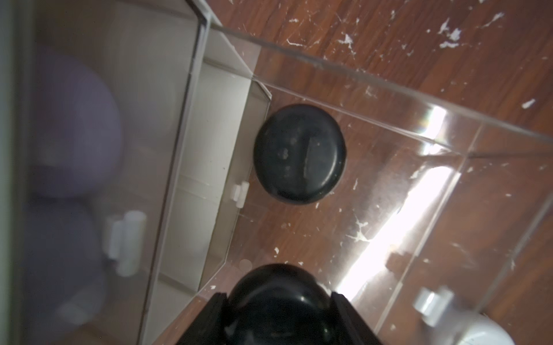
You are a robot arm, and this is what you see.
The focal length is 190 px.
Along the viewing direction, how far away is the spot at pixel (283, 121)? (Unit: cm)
9.6 cm.
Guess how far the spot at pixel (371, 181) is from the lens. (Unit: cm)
15.8 cm.
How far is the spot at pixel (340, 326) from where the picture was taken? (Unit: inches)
3.0 in.
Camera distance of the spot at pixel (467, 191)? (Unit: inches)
5.8 in.
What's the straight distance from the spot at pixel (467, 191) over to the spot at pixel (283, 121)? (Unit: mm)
153 mm.
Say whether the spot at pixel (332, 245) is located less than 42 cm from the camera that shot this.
Yes.
